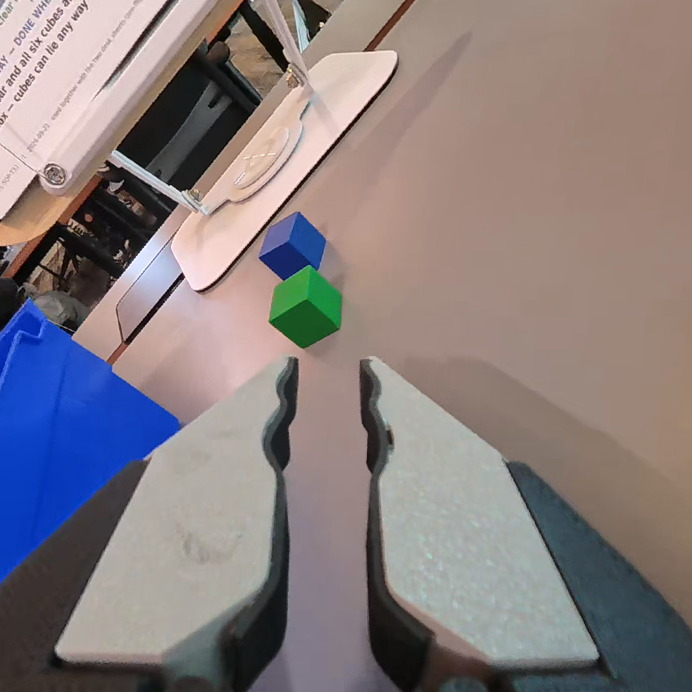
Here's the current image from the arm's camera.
Question: Which is at less depth: the point at column 303, row 609 or the point at column 206, row 13?
Answer: point at column 303, row 609

Question: i need the depth for the point at column 323, row 343
(Unit: m) Leave out the unit.
Answer: 0.263

Question: Given 0.7 m, is the point at column 86, row 34 nearer the camera than that? Reply YES or NO.
Answer: YES.

Question: Which has the larger distance to the camera, the point at column 266, row 312 or the point at column 319, row 691?
Answer: point at column 266, row 312

Question: Estimate the camera's range to the point at column 218, row 327. (Unit: m) Leave out the unit.
Answer: 0.353

Question: I need the actual distance from the point at column 323, row 343 to the point at column 218, row 327, not the on-screen one. (Unit: m) Leave out the unit.
Answer: 0.117

